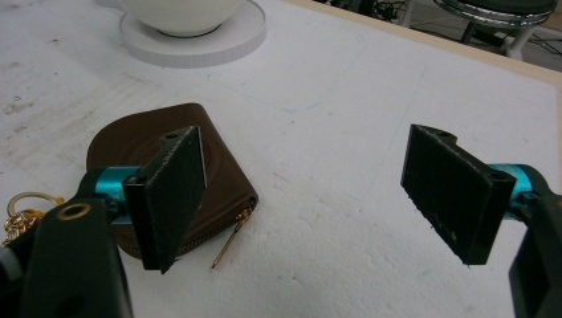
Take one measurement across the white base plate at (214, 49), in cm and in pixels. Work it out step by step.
Actual span: about 15.2 cm
Edges: (125, 44), (266, 29)
Span in the image = sqrt((266 - 125)^2 + (44 - 29)^2) = 142 px
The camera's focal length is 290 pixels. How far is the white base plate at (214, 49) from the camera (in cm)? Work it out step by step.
Depth = focal length * actual span / span in the image = 290 * 15.2 / 142 = 31.0 cm
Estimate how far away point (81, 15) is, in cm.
36.0
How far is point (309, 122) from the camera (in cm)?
24.5
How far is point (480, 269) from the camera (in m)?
0.17
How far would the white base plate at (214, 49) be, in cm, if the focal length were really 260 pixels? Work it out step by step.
Depth = focal length * actual span / span in the image = 260 * 15.2 / 142 = 27.8 cm
